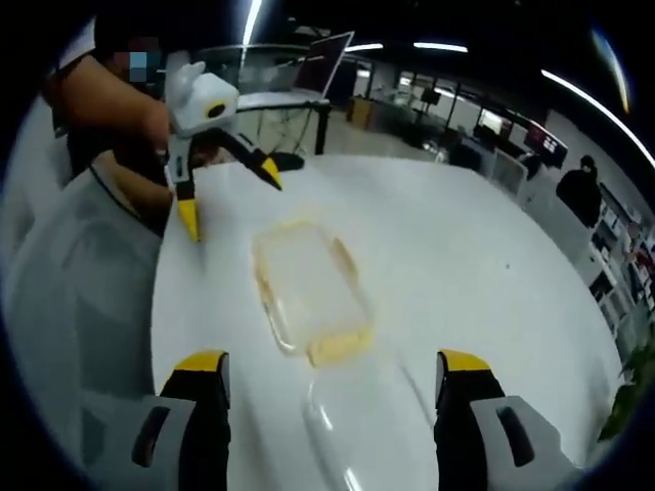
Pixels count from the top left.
What's the depth of the point at x=307, y=273 in this frame in metres? Reply in plain English. -> I'd estimate 0.26 m.
Quick check: how far is the point at x=474, y=94 from the point at x=513, y=268 in metres? Reply in plain English. -> ~4.99 m
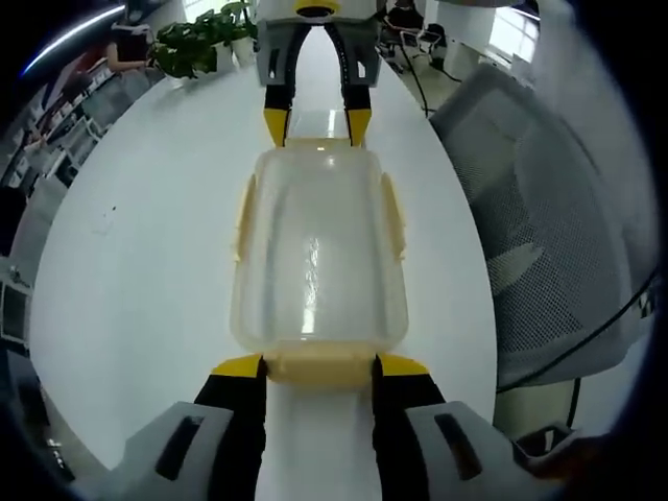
What's the depth of the point at x=367, y=301 in this frame in metres? Reply in plain English. -> I'd estimate 0.18 m.
Quick check: how far is the point at x=408, y=273 from the point at x=360, y=438 in metres? Reply in plain English. -> ~0.17 m
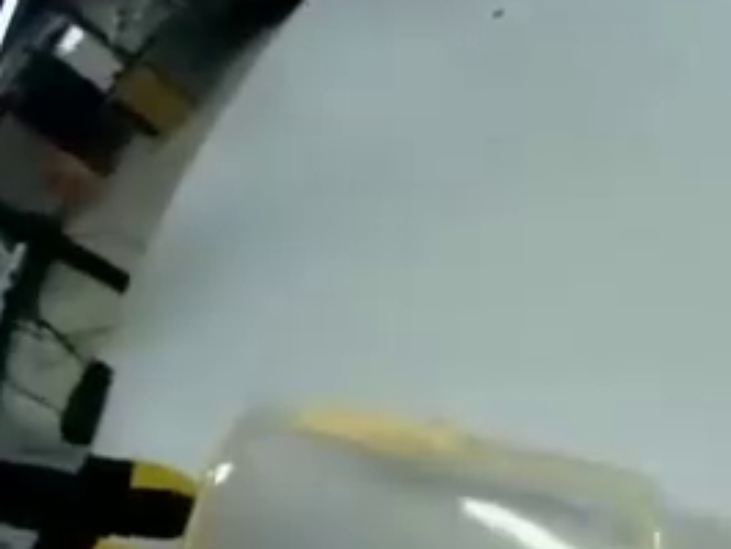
What's the depth of the point at x=310, y=313 in this frame in metres? Reply in plain English. -> I'd estimate 0.35 m.
Quick check: how far is the point at x=644, y=125 from the point at x=144, y=382 in metres? Reply in plain English. -> ~0.46 m
